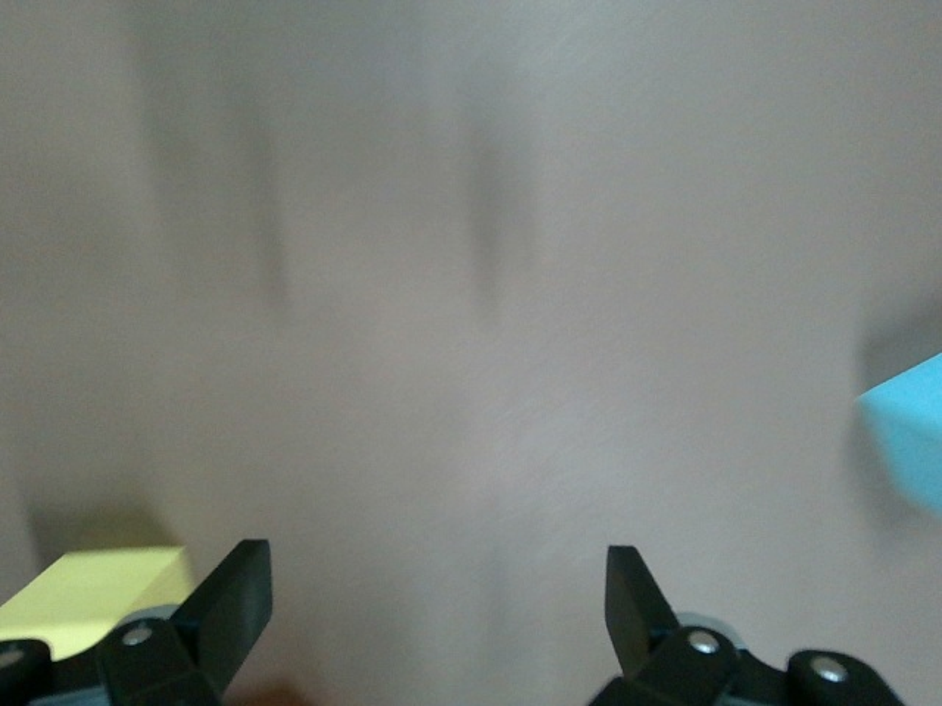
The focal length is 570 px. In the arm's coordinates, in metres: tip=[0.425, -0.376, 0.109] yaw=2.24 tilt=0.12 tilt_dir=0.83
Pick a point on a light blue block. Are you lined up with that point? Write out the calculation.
Light blue block: at (904, 405)
Where the gripper would land: (449, 436)
Error right in the image ≈ 0.206 m
Error up in the image ≈ 0.018 m
Image right, in the arm's axes = (cos(yaw), sin(yaw)) = (cos(2.24), sin(2.24)) = (-0.620, 0.784)
Image up, in the arm's axes = (-sin(yaw), cos(yaw)) = (-0.784, -0.620)
Move = error right · image right + error up · image up = 0.206 · (-0.620, 0.784) + 0.018 · (-0.784, -0.620) = (-0.142, 0.150) m
New position = tip + move = (0.425, -0.376) + (-0.142, 0.150) = (0.283, -0.226) m
Length of the move = √((-0.142)² + 0.150²) = 0.207 m
Lined up (within 0.02 m)? 0.207 ≥ 0.02, so no
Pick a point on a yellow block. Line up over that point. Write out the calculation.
Yellow block: at (74, 603)
Where the gripper would land: (449, 436)
Error right in the image ≈ -0.166 m
Error up in the image ≈ -0.058 m
Image right, in the arm's axes = (cos(yaw), sin(yaw)) = (cos(2.24), sin(2.24)) = (-0.620, 0.784)
Image up, in the arm's axes = (-sin(yaw), cos(yaw)) = (-0.784, -0.620)
Move = error right · image right + error up · image up = -0.166 · (-0.620, 0.784) + (-0.058) · (-0.784, -0.620) = (0.148, -0.094) m
New position = tip + move = (0.425, -0.376) + (0.148, -0.094) = (0.573, -0.470) m
Length of the move = √(0.148² + (-0.094)²) = 0.175 m
Lined up to begin with (within 0.02 m)? 0.175 ≥ 0.02, so no
